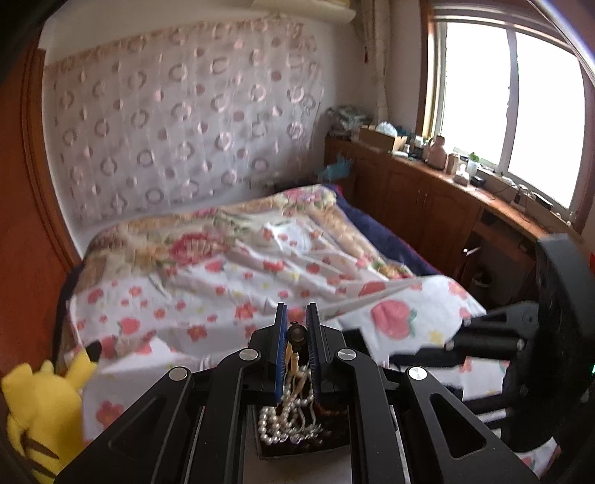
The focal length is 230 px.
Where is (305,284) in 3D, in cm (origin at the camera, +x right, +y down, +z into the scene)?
(2.5, 9.7, 70.9)

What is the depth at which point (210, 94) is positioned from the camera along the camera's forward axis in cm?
132.2

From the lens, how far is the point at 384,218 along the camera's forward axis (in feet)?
5.374

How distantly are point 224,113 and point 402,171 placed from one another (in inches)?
54.50

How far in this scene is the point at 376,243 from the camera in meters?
0.975

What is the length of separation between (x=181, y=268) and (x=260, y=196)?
4.558 feet

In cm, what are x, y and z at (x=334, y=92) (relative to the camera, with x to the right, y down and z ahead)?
(34.9, -148.7, 172.0)

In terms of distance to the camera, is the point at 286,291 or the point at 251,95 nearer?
the point at 286,291

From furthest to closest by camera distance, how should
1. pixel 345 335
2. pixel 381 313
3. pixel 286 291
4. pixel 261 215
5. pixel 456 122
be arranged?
pixel 456 122, pixel 261 215, pixel 286 291, pixel 381 313, pixel 345 335

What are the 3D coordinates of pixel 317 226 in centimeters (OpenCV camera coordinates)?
(9.4, -12.2, 104.4)

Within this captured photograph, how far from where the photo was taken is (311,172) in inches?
82.14

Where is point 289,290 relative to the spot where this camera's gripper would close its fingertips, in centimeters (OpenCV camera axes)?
(-2.3, 8.3, 58.2)

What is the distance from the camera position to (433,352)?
13.8 cm

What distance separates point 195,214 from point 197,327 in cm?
79.2

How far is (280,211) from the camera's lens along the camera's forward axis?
3.821 ft

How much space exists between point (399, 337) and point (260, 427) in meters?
0.229

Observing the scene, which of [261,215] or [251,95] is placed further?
[251,95]

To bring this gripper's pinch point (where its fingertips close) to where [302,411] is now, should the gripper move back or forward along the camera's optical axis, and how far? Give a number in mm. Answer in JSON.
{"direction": "forward", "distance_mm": 65}

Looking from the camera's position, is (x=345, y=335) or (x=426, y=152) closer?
(x=345, y=335)

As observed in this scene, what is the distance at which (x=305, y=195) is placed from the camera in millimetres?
1256

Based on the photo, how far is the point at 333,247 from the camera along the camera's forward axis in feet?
2.926

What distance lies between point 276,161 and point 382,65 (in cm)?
133.4

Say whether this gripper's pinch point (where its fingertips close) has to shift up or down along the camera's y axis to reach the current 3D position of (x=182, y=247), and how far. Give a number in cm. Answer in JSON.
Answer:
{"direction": "up", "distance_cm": 6.1}

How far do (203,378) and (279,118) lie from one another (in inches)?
77.95

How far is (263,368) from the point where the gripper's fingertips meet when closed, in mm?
58

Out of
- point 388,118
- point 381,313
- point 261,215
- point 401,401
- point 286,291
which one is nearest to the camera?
point 401,401

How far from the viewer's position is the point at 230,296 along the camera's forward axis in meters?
0.676
